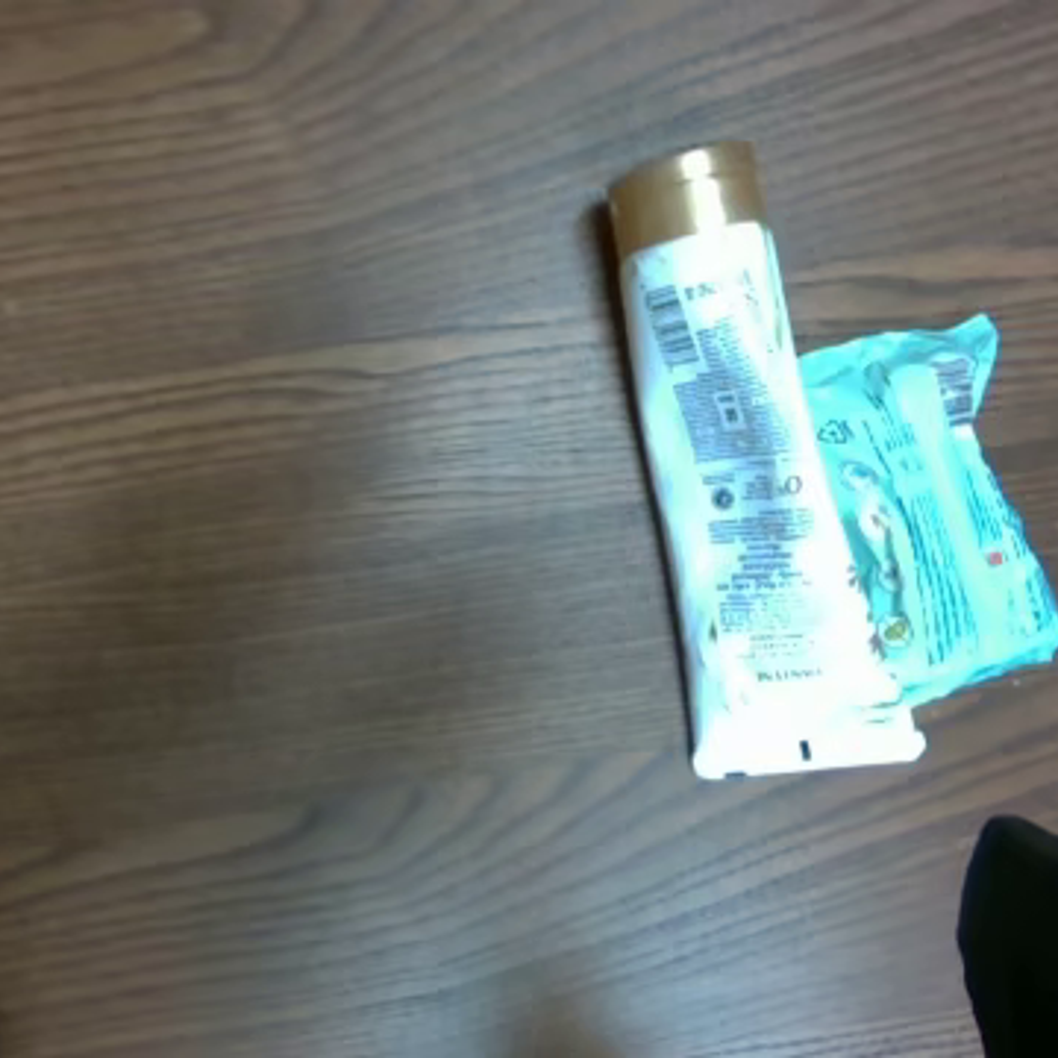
the teal packet seen at x=962, y=606 to the gold cap seen at x=683, y=195 dist: 16.5 cm.
longest side of the gold cap: 4.5 cm.
the teal packet z distance from camera: 31.9 cm.
the gold cap grip opening: 2.4 cm.
